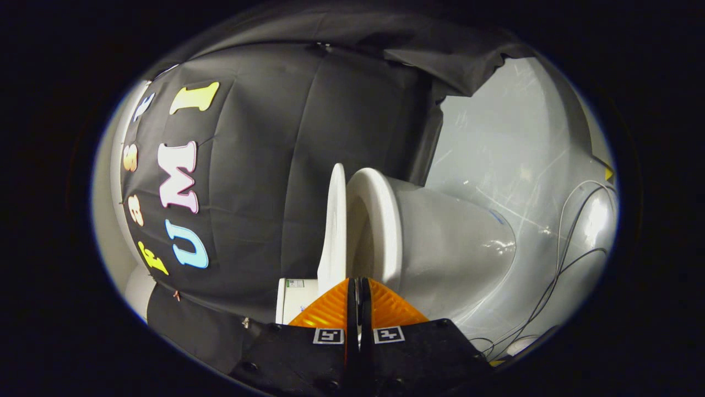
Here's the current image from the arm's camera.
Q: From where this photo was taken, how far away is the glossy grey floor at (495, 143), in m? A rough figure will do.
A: 0.36m
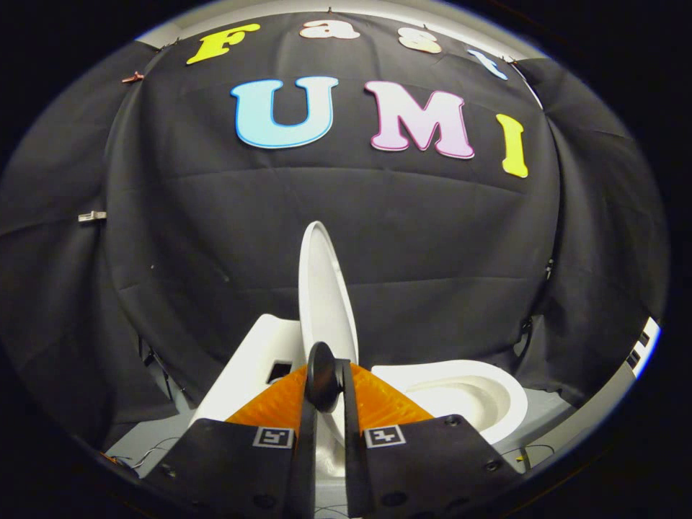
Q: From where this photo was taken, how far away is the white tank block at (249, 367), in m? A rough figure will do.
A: 0.29m
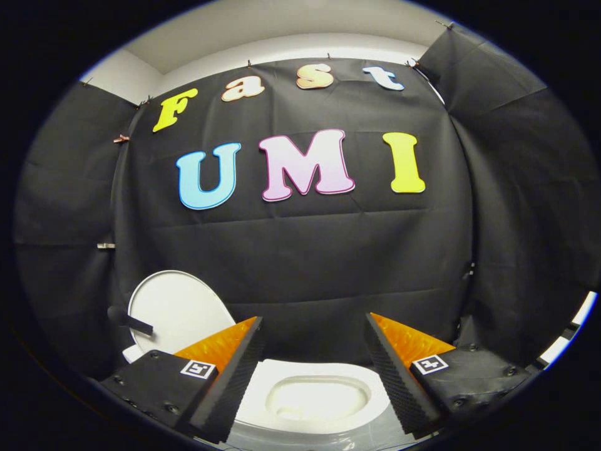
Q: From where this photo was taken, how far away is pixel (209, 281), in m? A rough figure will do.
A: 0.77m
